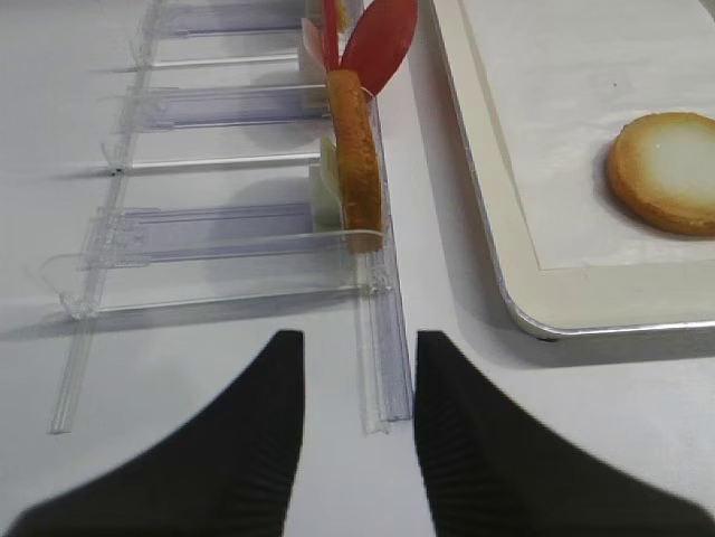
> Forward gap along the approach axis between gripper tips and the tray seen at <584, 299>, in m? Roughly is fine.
About 0.18 meters.
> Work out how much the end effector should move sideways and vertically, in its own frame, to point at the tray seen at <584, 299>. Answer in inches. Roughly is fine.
It's 5 inches right and 3 inches down.
